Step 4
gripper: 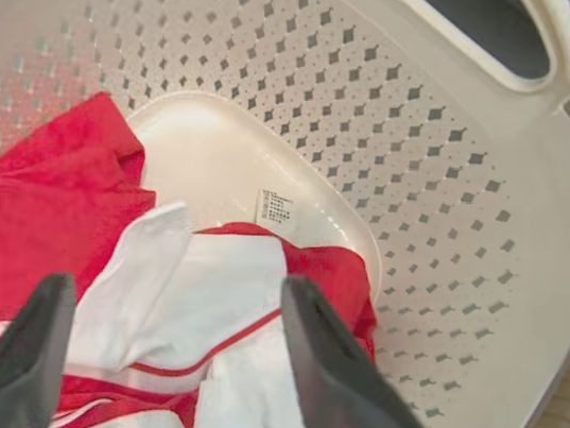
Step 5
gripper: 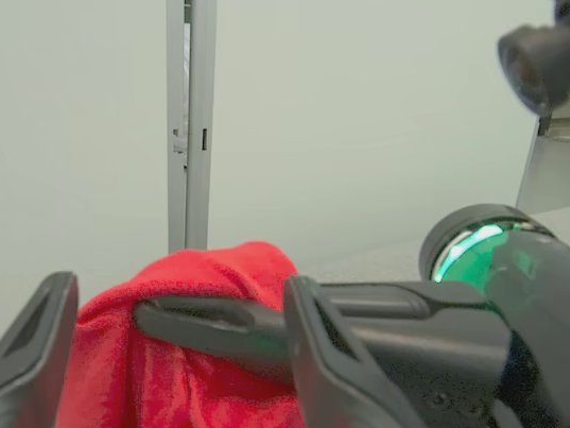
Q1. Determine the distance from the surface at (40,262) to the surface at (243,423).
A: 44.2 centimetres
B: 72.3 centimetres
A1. B

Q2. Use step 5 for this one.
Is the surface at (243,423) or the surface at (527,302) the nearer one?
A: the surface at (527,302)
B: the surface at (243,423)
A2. B

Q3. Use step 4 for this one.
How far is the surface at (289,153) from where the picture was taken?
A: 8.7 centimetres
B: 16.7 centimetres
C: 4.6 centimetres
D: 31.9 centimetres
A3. D

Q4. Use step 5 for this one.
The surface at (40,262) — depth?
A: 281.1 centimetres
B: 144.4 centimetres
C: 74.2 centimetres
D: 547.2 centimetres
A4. C

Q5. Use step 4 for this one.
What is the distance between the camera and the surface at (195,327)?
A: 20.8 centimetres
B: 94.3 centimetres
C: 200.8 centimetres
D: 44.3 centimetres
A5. A

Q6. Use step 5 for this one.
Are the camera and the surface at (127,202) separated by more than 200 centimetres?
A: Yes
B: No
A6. B

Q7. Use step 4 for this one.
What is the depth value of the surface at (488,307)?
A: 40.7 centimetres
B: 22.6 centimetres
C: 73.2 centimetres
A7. B

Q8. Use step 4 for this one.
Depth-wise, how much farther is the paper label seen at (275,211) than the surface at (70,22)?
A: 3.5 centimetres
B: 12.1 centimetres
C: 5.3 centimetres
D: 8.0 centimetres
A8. D

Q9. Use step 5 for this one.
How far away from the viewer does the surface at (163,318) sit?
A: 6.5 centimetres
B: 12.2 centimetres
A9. B

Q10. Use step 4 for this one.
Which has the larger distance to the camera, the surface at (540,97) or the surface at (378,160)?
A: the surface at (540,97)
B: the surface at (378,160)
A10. B

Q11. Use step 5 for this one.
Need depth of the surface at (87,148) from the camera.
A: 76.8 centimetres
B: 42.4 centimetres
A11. A

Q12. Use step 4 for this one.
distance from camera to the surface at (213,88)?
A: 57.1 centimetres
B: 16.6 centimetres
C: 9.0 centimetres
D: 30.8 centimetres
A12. D

